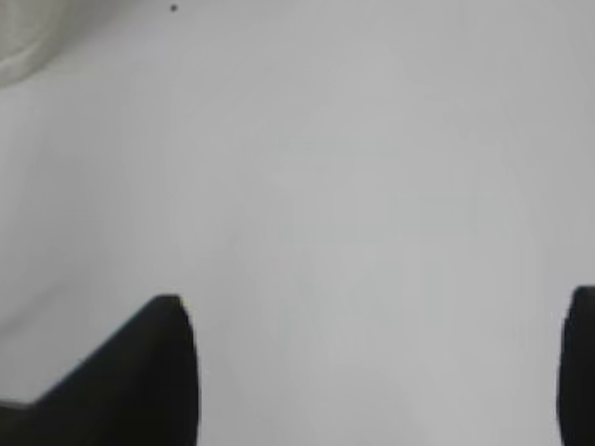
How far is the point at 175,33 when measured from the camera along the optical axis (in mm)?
424

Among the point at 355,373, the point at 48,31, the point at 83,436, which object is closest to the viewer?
the point at 83,436

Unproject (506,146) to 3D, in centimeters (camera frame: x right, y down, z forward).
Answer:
(9.6, -3.5, 37.5)

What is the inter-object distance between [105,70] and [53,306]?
11.9cm

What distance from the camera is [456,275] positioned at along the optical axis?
14.00 inches

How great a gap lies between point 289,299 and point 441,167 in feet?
0.300

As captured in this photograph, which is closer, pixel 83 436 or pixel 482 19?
pixel 83 436

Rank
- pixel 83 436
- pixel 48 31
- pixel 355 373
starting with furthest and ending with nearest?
pixel 48 31 > pixel 355 373 > pixel 83 436

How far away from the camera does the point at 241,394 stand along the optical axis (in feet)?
1.150

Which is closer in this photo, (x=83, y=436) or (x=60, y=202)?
(x=83, y=436)

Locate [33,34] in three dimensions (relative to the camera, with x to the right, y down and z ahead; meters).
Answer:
(-0.123, -0.089, 0.405)

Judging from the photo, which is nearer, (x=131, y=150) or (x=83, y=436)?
(x=83, y=436)

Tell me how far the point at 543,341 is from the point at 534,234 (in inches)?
1.87

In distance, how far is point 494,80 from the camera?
0.389 m

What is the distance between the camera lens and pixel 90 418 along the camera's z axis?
8.9 centimetres

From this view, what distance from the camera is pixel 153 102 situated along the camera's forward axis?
16.16 inches

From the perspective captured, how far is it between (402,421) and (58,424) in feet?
0.864

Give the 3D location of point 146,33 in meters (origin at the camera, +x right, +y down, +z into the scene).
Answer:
(-0.075, -0.096, 0.426)

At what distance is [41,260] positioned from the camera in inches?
15.21

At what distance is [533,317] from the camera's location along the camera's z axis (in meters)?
0.344

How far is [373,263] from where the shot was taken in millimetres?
363

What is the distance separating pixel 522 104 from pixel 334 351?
145 millimetres
